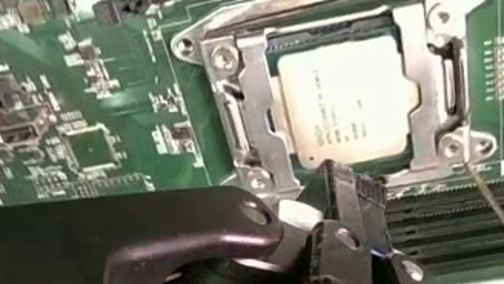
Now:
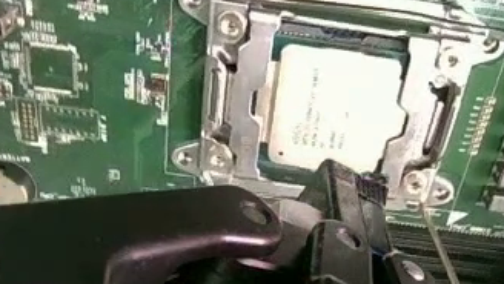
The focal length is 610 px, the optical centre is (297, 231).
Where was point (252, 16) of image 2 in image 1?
[240, 43]
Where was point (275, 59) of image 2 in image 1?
[275, 74]
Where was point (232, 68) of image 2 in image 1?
[240, 96]
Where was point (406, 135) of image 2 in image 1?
[424, 104]
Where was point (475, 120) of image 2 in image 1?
[491, 65]
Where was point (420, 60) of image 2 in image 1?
[410, 28]
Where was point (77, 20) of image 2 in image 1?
[97, 100]
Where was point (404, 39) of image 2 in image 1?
[388, 13]
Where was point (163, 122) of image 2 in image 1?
[200, 164]
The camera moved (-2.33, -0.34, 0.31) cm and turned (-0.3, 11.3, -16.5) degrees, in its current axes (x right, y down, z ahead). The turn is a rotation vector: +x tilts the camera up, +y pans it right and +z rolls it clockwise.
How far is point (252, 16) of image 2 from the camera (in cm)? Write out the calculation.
In image 1: (240, 43)
Lens distortion: small
With the camera's turn undone = (240, 43) rotated by (0.3, -11.3, 16.5) degrees = (175, 8)
Disparity in x = 175 - 252 = -77 px
Pixels from centre = 175 - 297 = -122 px
Depth = (focal length * move right - pixels from centre * move ahead) / disparity = (610 * (-2.33) - (-122) * 0.31) / (-77) = (-1421.3 - (-37.82)) / (-77) = -1383.48 / (-77) = 18.0 cm
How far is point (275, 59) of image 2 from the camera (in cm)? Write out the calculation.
In image 1: (275, 74)
Lens distortion: small
With the camera's turn undone = (275, 74) rotated by (0.3, -11.3, 16.5) degrees = (201, 50)
Disparity in x = 201 - 275 = -74 px
Pixels from centre = 201 - 297 = -96 px
Depth = (focal length * move right - pixels from centre * move ahead) / disparity = (610 * (-2.33) - (-96) * 0.31) / (-74) = (-1421.3 - (-29.76)) / (-74) = -1391.54 / (-74) = 18.8 cm
